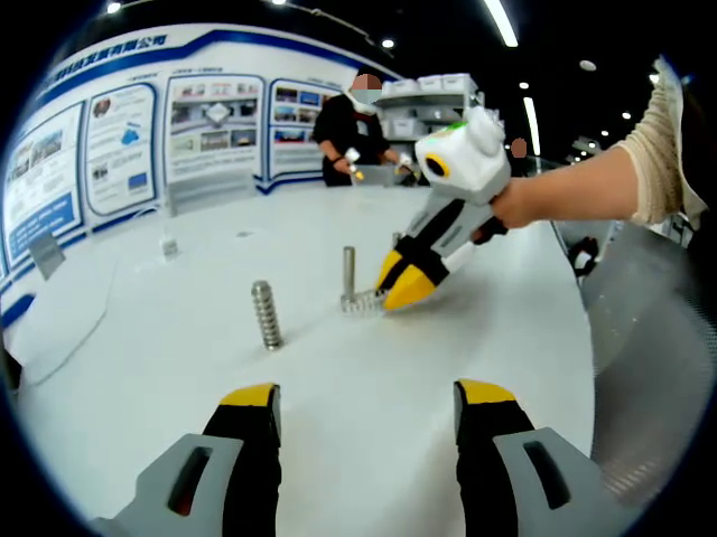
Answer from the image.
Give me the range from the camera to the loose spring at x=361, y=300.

Approximately 0.25 m

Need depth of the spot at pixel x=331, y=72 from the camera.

Approximately 1.97 m

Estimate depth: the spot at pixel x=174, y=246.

Approximately 0.32 m

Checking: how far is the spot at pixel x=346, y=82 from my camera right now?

Approximately 2.19 m

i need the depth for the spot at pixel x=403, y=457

Approximately 0.10 m

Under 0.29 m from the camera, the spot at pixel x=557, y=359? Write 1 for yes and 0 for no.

1

